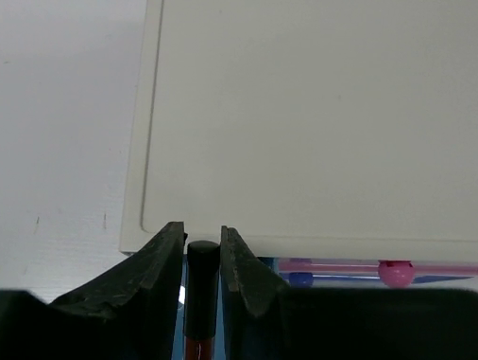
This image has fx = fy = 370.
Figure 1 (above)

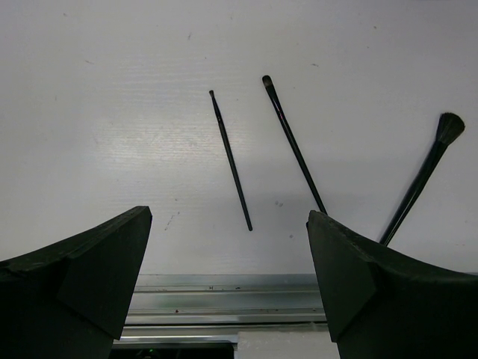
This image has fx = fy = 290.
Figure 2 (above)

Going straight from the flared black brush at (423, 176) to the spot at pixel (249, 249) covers 21.4 centimetres.
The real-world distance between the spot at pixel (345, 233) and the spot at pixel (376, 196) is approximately 25.6 centimetres.
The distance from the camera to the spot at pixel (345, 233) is 10.7 centimetres.
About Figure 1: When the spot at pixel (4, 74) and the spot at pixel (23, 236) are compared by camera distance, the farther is the spot at pixel (4, 74).
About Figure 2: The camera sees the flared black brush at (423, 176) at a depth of 32.8 centimetres.
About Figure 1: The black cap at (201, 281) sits 13.7 centimetres from the camera.
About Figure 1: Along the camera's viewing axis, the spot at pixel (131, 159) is 19.3 centimetres out.
